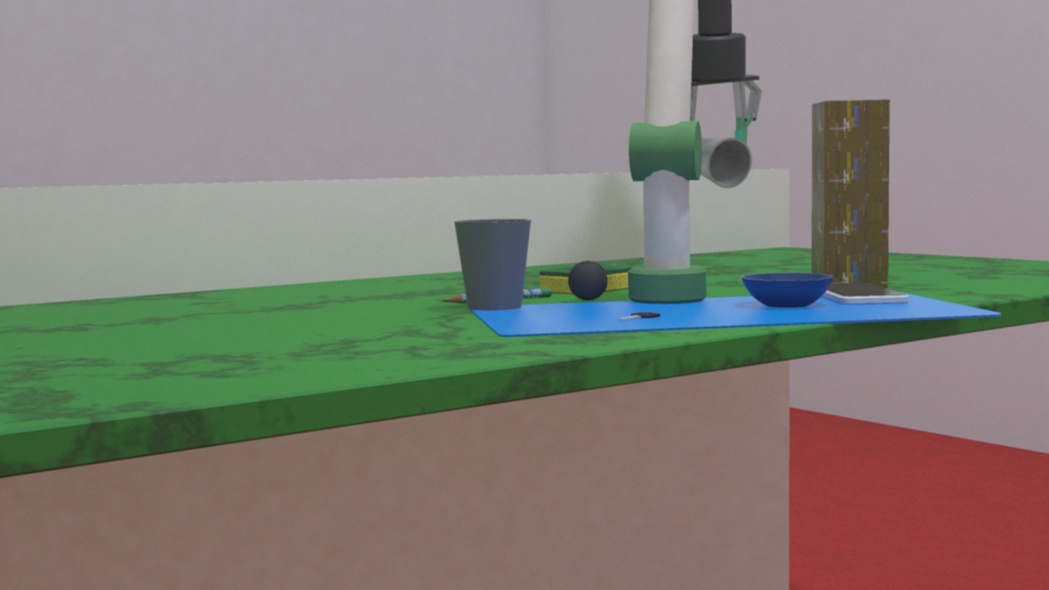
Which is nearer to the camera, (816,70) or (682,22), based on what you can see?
(682,22)

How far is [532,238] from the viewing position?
187.2 centimetres

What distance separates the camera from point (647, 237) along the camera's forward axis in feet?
4.351

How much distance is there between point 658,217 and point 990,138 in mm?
2592

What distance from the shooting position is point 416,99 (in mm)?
4815

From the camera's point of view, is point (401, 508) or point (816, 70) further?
point (816, 70)

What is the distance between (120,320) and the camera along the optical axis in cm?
128.3

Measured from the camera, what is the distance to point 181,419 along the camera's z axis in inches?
31.31

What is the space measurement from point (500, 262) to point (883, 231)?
466 millimetres

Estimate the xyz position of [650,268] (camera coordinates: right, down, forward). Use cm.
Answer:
(13.1, -2.8, 132.7)

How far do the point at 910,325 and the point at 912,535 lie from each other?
5.646ft

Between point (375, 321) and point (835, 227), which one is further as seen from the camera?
point (835, 227)

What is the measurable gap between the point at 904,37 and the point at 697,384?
2.119 meters

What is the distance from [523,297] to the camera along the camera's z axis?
140.0 cm

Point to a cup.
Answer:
(493, 261)

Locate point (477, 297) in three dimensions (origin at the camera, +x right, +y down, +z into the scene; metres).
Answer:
(-0.047, 0.003, 1.282)

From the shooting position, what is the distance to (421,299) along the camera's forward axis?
4.690 ft

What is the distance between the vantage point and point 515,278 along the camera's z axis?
4.205 ft
